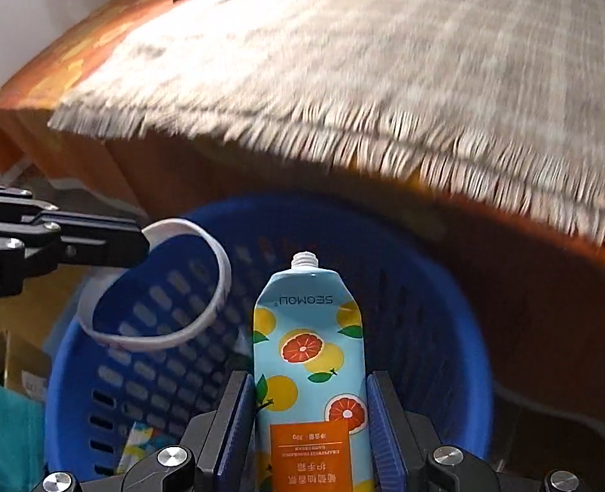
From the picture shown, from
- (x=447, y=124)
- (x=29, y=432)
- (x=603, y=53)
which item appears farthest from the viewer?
(x=29, y=432)

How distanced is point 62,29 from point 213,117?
2.562 feet

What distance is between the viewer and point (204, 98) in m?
0.235

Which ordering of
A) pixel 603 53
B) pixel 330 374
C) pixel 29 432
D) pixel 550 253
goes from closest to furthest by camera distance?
1. pixel 330 374
2. pixel 550 253
3. pixel 603 53
4. pixel 29 432

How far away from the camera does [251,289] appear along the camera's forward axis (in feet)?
0.999

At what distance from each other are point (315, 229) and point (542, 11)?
270mm

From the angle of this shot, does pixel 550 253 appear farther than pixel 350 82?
No

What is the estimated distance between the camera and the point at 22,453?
313 millimetres

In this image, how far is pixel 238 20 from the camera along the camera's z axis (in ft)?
1.006

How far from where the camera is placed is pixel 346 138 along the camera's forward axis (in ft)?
0.606

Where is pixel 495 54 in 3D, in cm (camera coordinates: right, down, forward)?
(11.8, -12.2, 20.4)

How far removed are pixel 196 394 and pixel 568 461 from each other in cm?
37.8

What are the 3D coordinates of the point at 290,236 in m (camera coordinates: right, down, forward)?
(-0.008, -0.006, 0.255)

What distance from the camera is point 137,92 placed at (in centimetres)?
27.2

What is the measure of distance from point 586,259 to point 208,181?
0.774 ft

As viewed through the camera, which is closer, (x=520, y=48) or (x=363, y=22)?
(x=520, y=48)

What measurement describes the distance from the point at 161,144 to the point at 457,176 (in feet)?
0.625

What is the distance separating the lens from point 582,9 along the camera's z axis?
24.5cm

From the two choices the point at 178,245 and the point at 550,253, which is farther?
the point at 178,245

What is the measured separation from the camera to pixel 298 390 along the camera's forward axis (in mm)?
112

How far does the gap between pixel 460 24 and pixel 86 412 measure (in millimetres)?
366

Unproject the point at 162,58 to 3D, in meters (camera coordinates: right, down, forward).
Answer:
(-0.121, -0.165, 0.301)

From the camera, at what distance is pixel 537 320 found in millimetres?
177
